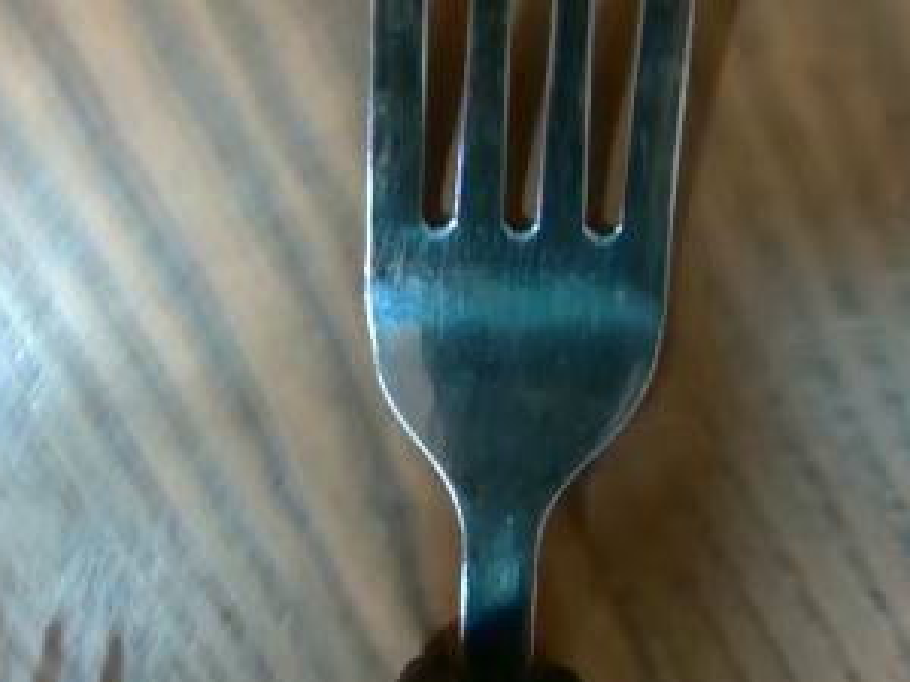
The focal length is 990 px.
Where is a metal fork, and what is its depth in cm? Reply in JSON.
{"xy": [514, 310], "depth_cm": 8.1}
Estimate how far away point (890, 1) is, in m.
0.075
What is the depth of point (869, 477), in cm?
8.8
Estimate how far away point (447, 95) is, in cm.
7.7
